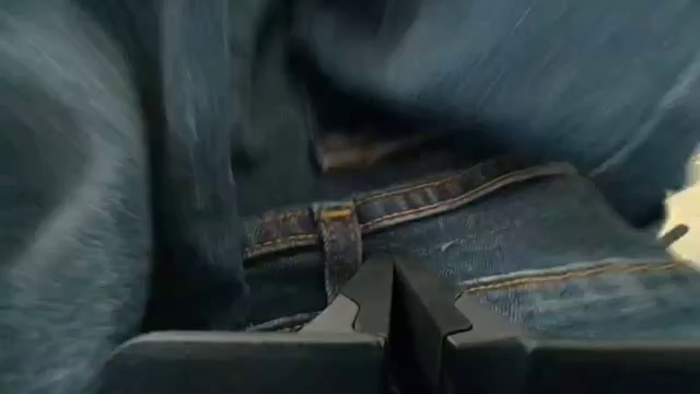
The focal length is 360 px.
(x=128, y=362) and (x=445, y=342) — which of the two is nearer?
(x=128, y=362)

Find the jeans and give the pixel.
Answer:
(525,252)

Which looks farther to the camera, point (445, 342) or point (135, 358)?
point (445, 342)

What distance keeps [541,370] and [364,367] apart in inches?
0.69

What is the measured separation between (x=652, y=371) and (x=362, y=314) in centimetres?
4.0

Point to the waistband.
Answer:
(361,220)

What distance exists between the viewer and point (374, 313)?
0.064m

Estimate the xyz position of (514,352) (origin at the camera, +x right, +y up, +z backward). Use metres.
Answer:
(0.017, -0.016, -0.036)

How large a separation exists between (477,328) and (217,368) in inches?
1.64

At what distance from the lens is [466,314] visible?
6.3 centimetres

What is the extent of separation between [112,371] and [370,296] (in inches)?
1.80

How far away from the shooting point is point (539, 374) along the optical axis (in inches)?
1.36

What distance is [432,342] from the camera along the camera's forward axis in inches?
2.45

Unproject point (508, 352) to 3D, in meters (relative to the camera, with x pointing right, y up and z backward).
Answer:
(0.017, -0.016, -0.037)

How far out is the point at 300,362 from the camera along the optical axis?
34 millimetres

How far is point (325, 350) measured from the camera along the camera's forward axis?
1.35 inches

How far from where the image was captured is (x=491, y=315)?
63mm

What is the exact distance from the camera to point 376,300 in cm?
6.9
